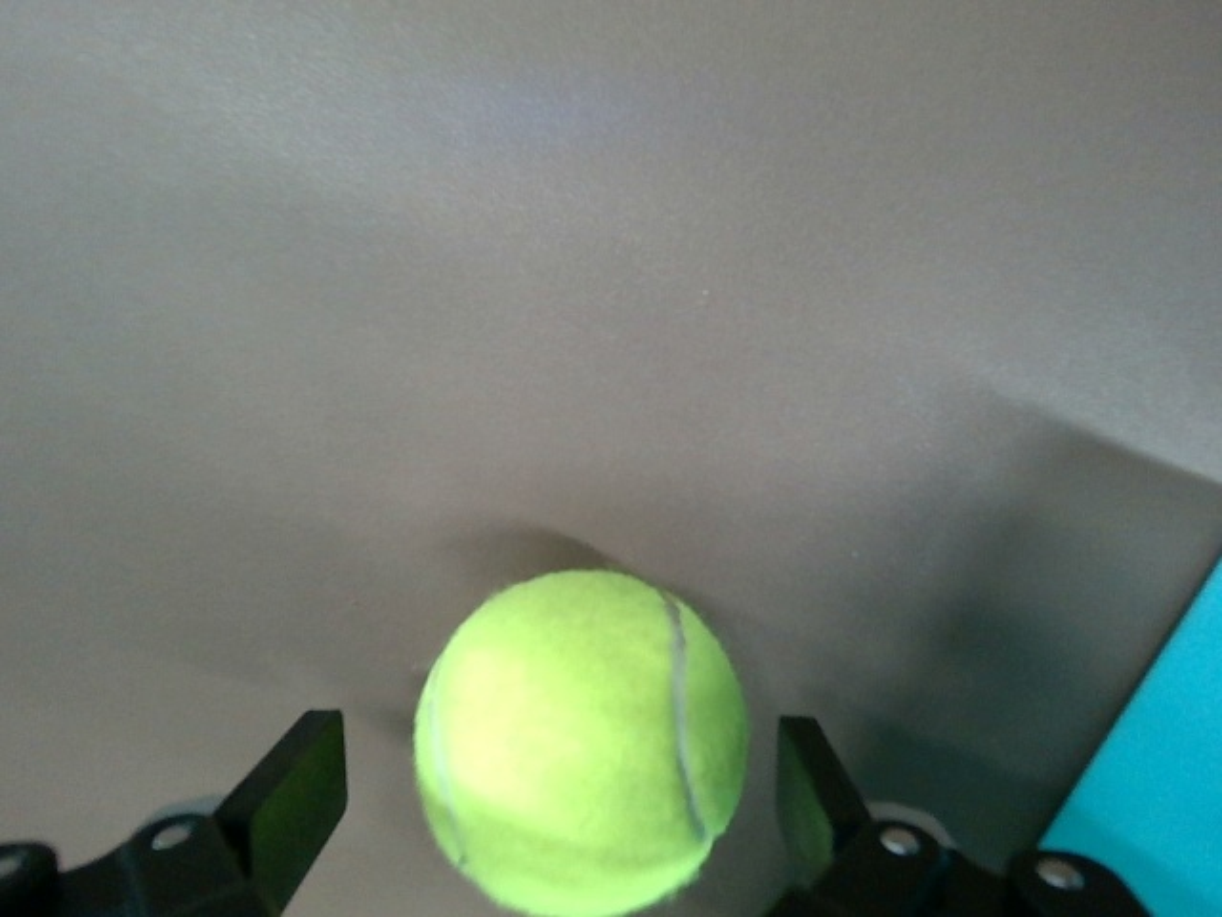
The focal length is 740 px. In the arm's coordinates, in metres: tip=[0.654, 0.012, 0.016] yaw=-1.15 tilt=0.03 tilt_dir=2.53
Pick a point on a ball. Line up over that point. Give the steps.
Ball: at (581, 740)
Going straight down, the gripper lands at: (567, 730)
Error right in the picture ≈ 0.006 m
Error up in the picture ≈ 0.017 m
Picture right, in the arm's axes = (cos(yaw), sin(yaw)) = (cos(-1.15), sin(-1.15)) = (0.408, -0.913)
Picture up, in the arm's axes = (-sin(yaw), cos(yaw)) = (0.913, 0.408)
Move = error right × picture right + error up × picture up = 0.006 × (0.408, -0.913) + 0.017 × (0.913, 0.408) = (0.018, 0.001) m
New position = tip + move = (0.654, 0.012) + (0.018, 0.001) = (0.672, 0.013) m
Distance to move = √(0.018² + 0.001²) = 0.018 m
Lined up before the move (within 0.02 m)? 0.018 < 0.02, so yes
